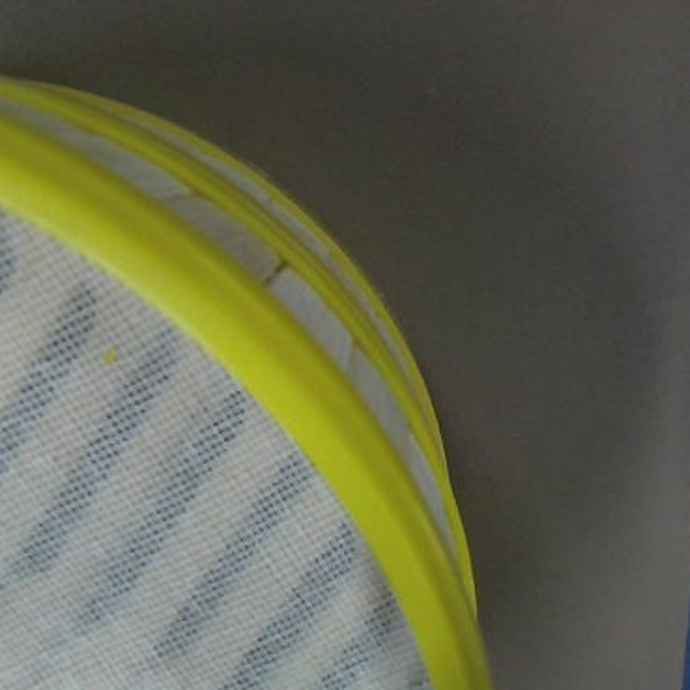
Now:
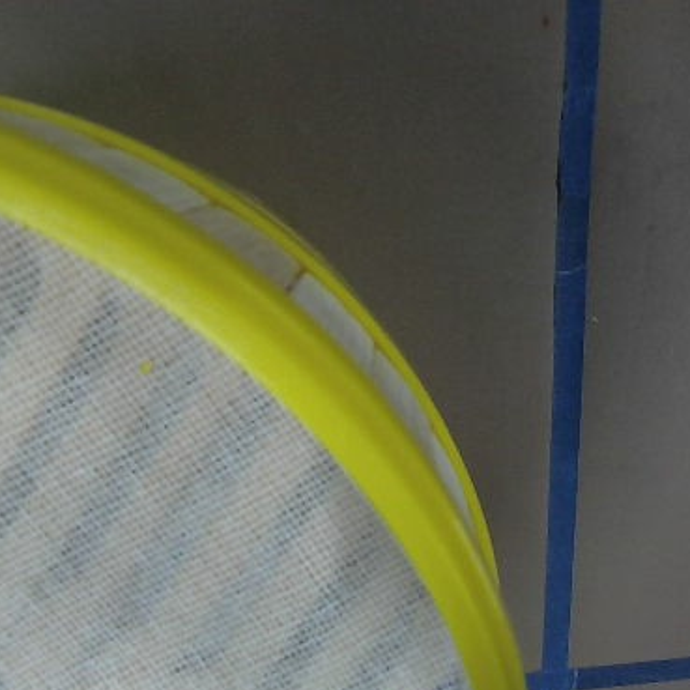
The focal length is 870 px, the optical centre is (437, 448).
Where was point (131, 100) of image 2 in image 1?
[231, 52]
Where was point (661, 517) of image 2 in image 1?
out of view
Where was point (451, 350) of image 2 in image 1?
[591, 359]
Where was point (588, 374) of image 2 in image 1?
out of view
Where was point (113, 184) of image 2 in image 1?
moved
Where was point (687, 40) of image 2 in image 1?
out of view
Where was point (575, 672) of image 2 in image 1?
out of view
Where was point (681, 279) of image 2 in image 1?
out of view
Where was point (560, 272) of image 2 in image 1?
out of view
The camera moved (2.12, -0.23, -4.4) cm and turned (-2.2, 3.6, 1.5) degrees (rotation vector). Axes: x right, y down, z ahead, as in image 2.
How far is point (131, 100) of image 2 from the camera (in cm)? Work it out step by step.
Match in image 1: (231, 52)
Lens distortion: small
With the camera's turn undone = (231, 52) rotated by (2.2, -3.6, -1.5) degrees = (157, 10)
Disparity in y = 10 - 100 = -90 px
Pixels from centre = 10 - 448 = -438 px
Depth = (focal length * move down - pixels from centre * move ahead) / disparity = (870 * (-0.23) - (-438) * (-4.4)) / (-90) = (-200.1 - 1927.2) / (-90) = -2127.3 / (-90) = 23.6 cm
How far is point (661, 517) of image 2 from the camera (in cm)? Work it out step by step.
Match in image 1: out of view, so can't triangulate
Depth ≈ 31.0 cm
